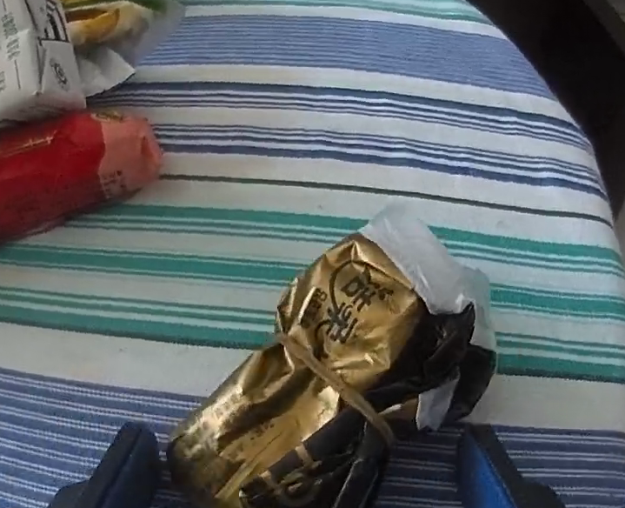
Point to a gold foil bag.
(344, 407)
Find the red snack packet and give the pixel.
(5, 190)
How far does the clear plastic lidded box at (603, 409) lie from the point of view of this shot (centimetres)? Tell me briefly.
This image doesn't seem to have a clear plastic lidded box in it.
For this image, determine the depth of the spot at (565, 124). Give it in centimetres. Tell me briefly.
20.4 centimeters.
